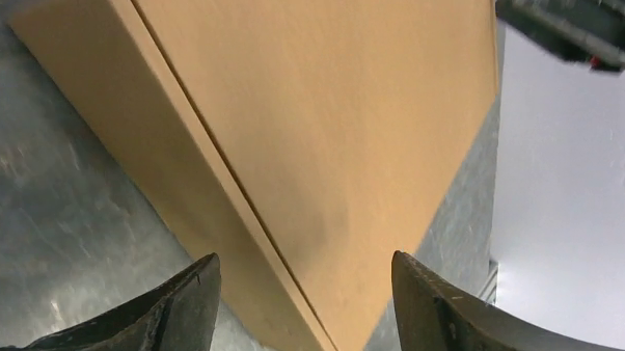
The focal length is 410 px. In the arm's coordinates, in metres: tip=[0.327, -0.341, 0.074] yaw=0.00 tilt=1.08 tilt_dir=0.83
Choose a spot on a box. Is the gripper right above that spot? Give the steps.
Box: pixel (291, 108)
Where the gripper would land: (300, 265)
Error right in the picture: about -0.008 m
Error up in the picture: about 0.055 m
Picture right, in the arm's axes = (cos(yaw), sin(yaw)) = (cos(0.00), sin(0.00)) = (1.000, 0.000)
Picture up, in the arm's axes = (-sin(yaw), cos(yaw)) = (0.000, 1.000)
Move = error right * picture right + error up * picture up = -0.008 * (1.000, 0.000) + 0.055 * (0.000, 1.000) = (-0.008, 0.055) m
New position = tip + move = (0.327, -0.341) + (-0.008, 0.055) = (0.319, -0.286) m
Distance to move = sqrt((-0.008)^2 + 0.055^2) = 0.056 m
Lined up (within 0.02 m)? 0.056 >= 0.02, so no
